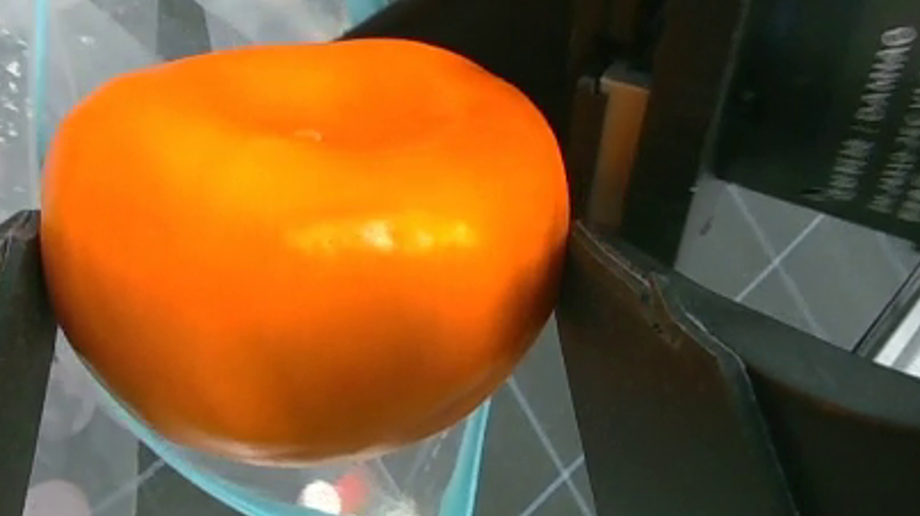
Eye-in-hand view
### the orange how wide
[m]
0.07

